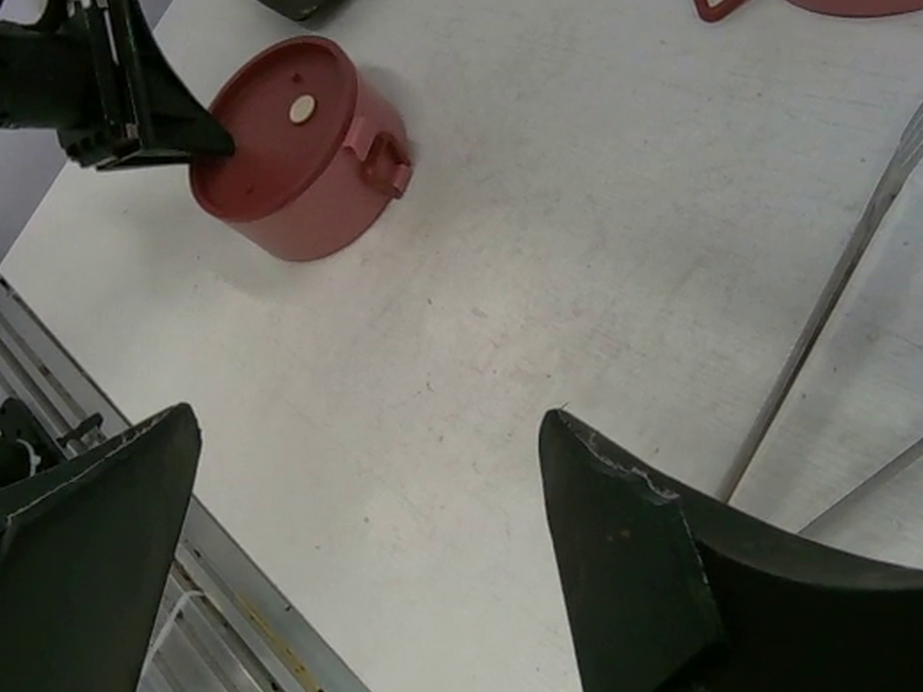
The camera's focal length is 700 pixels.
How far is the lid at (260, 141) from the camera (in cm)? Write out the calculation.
True size ≈ 14.5 cm
Opposite edges: (199, 203), (346, 56)
Apparent size = √((346 - 199)² + (203 - 56)²) = 208 px
Depth = focal length · true size / apparent size = 700 · 14.5 / 208 = 48.8 cm
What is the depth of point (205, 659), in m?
0.44
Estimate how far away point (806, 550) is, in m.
0.08
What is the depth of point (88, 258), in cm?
67.2
